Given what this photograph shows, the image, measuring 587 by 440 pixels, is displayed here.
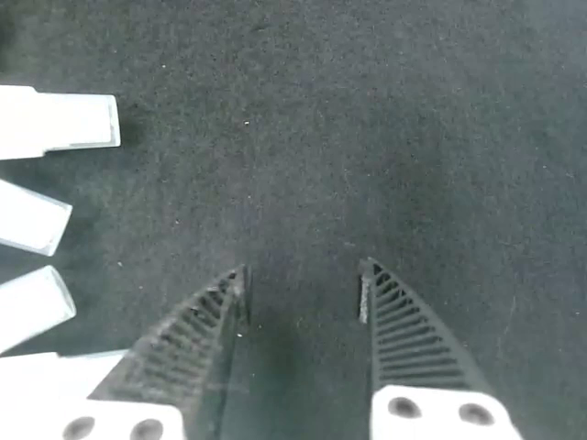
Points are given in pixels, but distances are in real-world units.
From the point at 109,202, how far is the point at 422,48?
154 mm

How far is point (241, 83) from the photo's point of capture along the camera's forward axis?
168 mm

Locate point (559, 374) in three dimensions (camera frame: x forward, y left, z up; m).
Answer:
(0.178, -0.116, -0.069)

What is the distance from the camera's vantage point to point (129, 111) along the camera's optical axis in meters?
0.154

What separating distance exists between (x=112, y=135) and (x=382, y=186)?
0.107m

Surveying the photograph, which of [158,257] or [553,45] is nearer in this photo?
[158,257]

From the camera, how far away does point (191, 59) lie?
6.49 inches

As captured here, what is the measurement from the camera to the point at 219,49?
0.169 meters

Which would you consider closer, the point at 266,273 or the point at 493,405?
the point at 493,405

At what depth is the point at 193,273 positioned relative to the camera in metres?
0.148

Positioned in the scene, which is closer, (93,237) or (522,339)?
(93,237)

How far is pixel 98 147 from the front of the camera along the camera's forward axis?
0.147 m

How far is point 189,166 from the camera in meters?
0.156

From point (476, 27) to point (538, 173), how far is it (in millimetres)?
78

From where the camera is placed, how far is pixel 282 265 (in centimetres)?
15.7

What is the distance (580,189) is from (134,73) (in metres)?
0.208

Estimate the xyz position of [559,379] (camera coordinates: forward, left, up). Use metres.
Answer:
(0.178, -0.116, -0.071)
